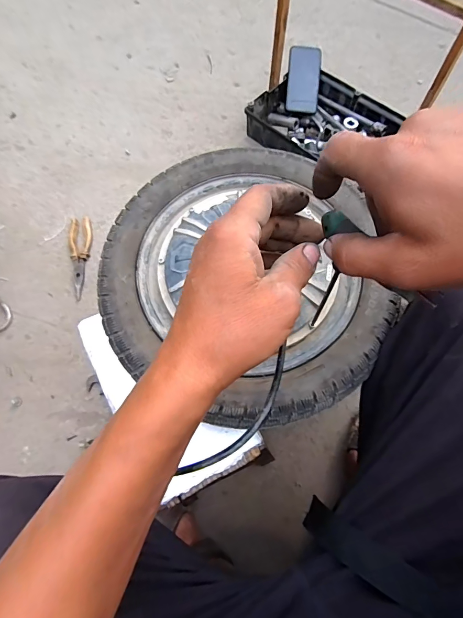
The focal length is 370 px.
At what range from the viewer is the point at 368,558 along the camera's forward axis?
1.113ft

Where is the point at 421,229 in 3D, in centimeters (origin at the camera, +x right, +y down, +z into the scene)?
(9.7, -4.0, 18.7)

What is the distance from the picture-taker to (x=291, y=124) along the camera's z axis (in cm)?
85.0

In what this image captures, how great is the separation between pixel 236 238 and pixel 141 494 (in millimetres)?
144

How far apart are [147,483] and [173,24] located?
1.19 m

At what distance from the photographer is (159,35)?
988 mm

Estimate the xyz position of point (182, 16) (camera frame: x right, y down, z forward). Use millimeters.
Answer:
(-136, -803, 1007)

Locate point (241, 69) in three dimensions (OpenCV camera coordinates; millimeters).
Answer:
(25, -622, 953)

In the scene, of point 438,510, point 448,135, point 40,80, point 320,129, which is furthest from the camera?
point 40,80

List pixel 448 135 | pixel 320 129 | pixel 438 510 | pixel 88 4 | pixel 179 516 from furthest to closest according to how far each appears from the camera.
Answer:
pixel 88 4
pixel 320 129
pixel 179 516
pixel 438 510
pixel 448 135

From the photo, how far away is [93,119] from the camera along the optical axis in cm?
90.0

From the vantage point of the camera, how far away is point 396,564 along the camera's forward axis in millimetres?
325

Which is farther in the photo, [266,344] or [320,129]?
[320,129]

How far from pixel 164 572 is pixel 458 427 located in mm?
294

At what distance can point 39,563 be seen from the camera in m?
0.17

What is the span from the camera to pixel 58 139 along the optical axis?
2.889ft

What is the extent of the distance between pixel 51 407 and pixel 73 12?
3.494 feet

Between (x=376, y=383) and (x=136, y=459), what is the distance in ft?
0.98

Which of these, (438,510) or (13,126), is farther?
(13,126)

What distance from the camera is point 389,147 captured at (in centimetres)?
18.2

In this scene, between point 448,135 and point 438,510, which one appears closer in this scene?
point 448,135

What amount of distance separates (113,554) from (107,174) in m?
0.83

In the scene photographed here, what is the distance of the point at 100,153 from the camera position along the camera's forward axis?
0.87m
